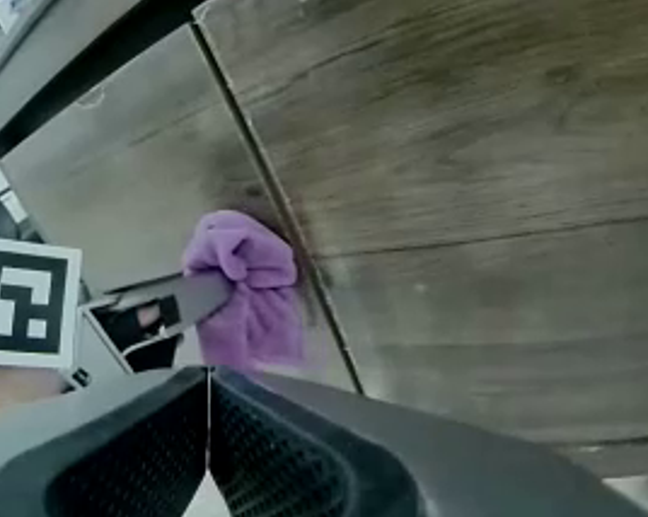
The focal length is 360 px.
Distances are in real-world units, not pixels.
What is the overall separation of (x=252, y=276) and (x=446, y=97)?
0.573 feet

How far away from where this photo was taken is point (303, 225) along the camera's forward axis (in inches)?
10.77

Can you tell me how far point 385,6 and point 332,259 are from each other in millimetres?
178

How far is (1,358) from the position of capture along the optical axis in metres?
0.131

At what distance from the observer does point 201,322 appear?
0.871 ft

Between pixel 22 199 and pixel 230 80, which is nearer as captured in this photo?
pixel 230 80

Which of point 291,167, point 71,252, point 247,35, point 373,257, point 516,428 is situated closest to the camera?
point 71,252

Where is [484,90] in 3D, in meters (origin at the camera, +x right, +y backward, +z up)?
(0.088, -0.183, 0.083)

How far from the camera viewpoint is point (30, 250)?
146 mm

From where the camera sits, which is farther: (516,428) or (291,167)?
(516,428)

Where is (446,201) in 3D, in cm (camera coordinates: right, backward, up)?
(7.6, -23.0, 3.3)

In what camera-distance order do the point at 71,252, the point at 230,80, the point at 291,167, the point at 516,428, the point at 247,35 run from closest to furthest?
1. the point at 71,252
2. the point at 247,35
3. the point at 230,80
4. the point at 291,167
5. the point at 516,428

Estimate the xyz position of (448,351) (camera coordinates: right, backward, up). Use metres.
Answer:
(0.102, -0.311, -0.076)

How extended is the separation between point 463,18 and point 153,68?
0.665 ft

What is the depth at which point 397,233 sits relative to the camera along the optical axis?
0.834ft

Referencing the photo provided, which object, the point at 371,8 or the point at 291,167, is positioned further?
the point at 291,167

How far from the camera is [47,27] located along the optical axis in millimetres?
206

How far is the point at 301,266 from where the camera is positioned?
30.0cm

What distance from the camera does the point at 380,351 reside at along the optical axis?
1.101ft

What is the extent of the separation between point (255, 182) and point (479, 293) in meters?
0.177

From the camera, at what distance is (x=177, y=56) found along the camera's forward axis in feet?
0.686

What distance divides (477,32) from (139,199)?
29.6 cm

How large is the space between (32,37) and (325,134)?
0.278 meters
